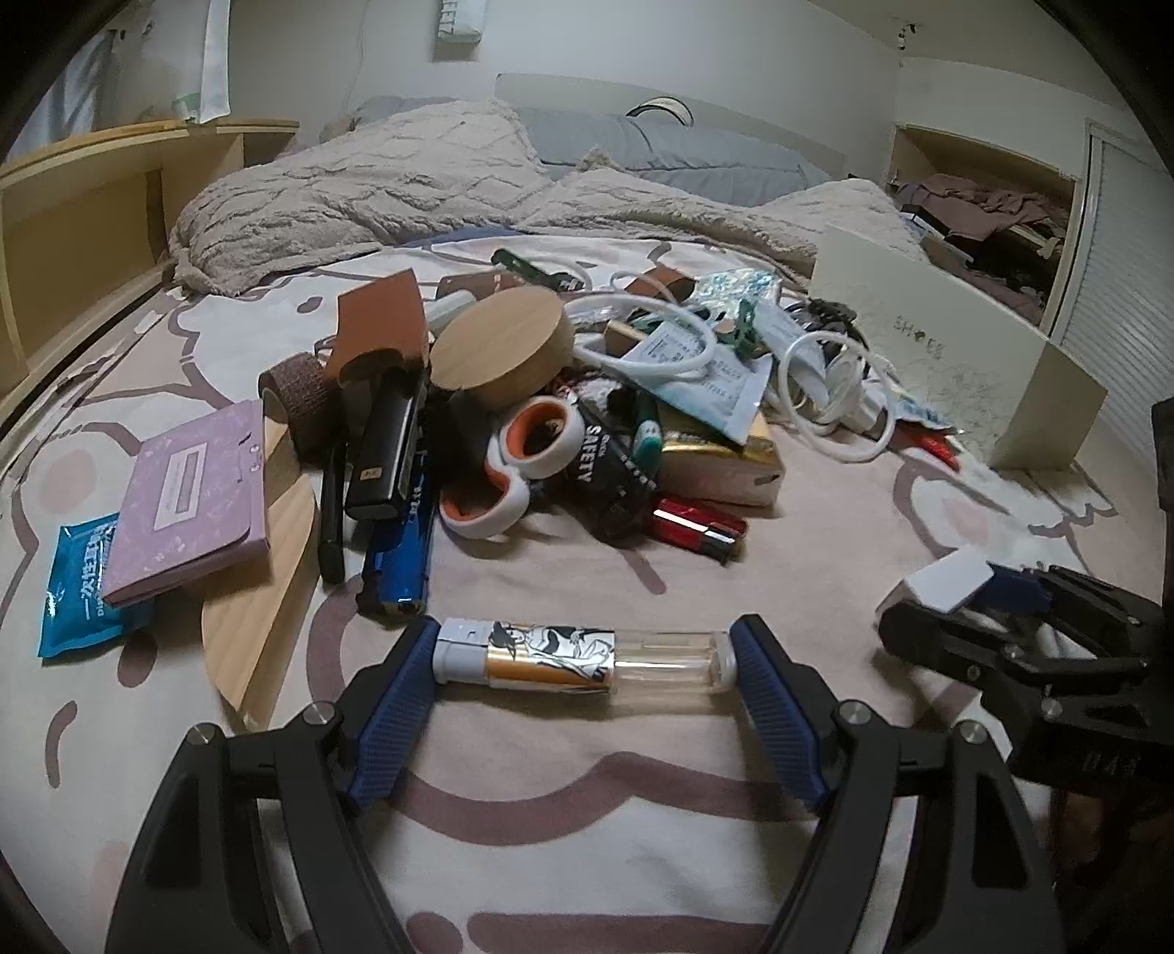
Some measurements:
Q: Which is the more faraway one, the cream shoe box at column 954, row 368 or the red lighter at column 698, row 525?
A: The cream shoe box
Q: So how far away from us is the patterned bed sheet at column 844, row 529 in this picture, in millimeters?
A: ~166 millimeters
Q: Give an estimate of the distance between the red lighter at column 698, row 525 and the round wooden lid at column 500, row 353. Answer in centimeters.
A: ~10.0 centimeters
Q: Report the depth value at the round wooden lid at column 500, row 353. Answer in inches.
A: ~6.7 inches
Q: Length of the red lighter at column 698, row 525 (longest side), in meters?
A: ~0.034 meters
